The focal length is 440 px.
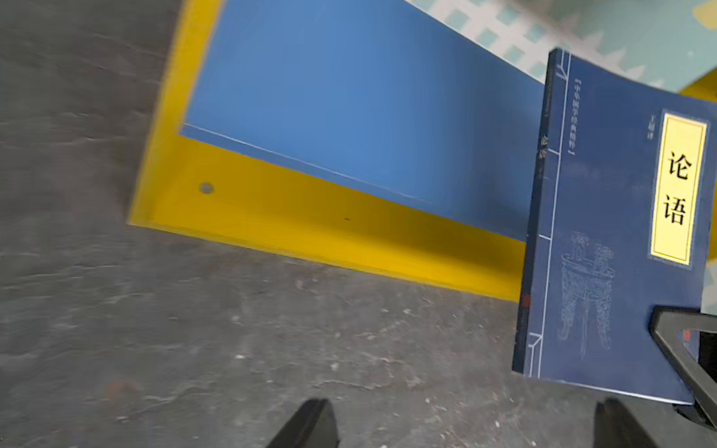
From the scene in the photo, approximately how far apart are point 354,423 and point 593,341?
230 mm

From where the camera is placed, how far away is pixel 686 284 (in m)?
0.247

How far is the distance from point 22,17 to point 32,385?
26.3cm

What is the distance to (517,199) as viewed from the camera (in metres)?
0.384

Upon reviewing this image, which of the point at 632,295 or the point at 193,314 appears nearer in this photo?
the point at 632,295

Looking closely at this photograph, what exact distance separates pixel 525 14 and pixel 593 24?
115 millimetres

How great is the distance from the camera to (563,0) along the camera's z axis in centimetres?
58.5

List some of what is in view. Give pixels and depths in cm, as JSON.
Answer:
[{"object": "yellow label", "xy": [679, 189], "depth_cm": 25.2}]

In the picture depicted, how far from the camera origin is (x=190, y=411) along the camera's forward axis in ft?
1.173

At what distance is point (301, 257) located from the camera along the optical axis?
0.429 meters

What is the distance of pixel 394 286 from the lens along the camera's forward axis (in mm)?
464

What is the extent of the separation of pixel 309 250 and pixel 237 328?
0.269 ft

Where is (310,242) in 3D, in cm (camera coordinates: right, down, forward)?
(-3.8, 1.4, 42.9)

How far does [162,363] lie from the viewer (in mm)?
361

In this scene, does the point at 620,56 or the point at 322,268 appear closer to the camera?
the point at 322,268

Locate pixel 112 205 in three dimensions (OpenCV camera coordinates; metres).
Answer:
(-0.176, -0.016, 0.383)

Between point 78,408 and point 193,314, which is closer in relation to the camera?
point 78,408

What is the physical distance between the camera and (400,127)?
1.141 ft
